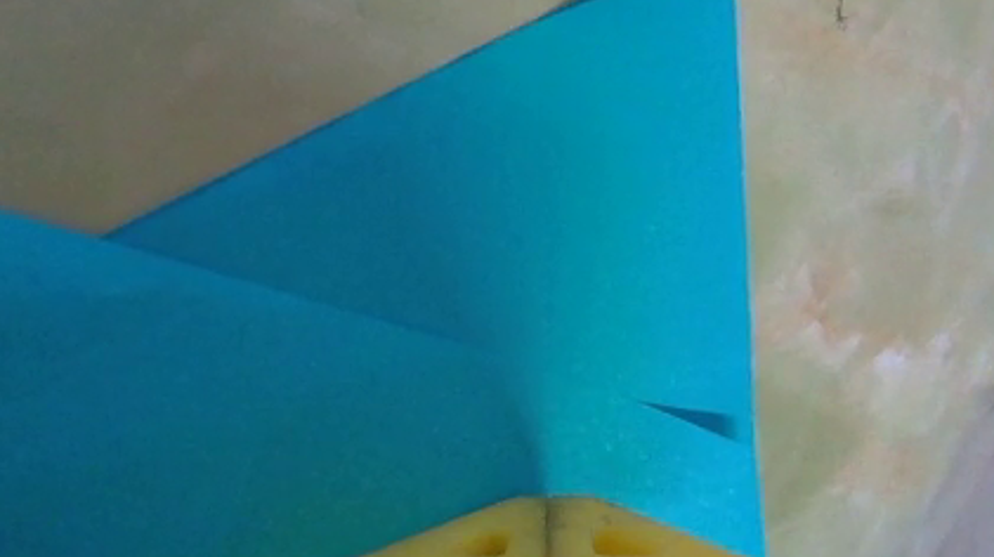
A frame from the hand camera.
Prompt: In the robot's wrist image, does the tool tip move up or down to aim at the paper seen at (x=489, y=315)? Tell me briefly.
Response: Should be up.

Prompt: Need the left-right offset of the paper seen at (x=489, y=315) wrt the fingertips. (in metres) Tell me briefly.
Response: About 0.005 m left.

